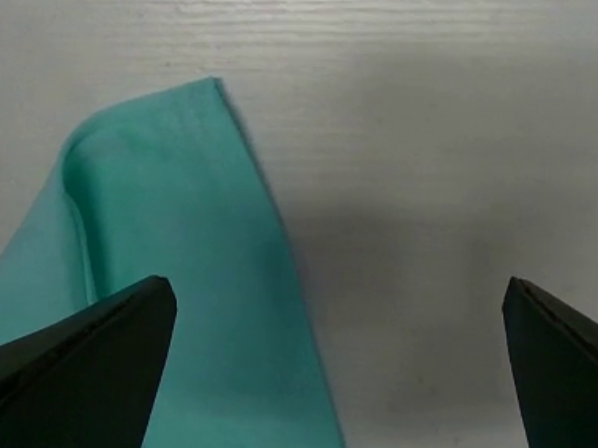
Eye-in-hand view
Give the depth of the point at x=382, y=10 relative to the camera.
179 mm
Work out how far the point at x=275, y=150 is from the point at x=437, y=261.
63 mm
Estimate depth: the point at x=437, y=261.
198 mm
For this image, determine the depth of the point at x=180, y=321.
215 mm
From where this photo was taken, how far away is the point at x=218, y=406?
223 mm
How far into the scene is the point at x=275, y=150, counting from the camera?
195 mm
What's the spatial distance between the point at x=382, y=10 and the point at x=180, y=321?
121 mm
